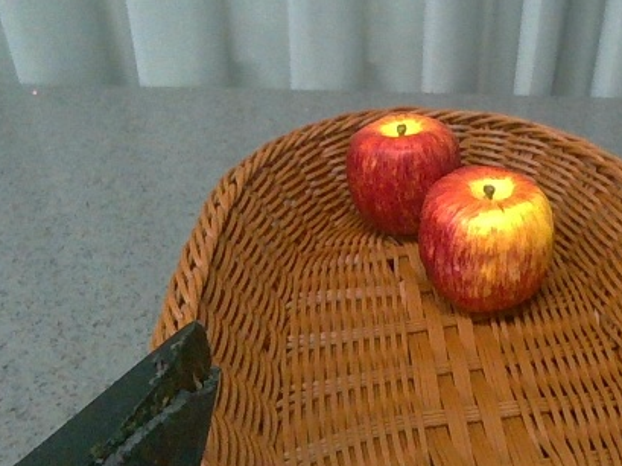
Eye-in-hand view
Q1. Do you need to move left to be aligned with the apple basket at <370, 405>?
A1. yes

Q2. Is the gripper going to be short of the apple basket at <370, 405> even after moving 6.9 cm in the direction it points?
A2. yes

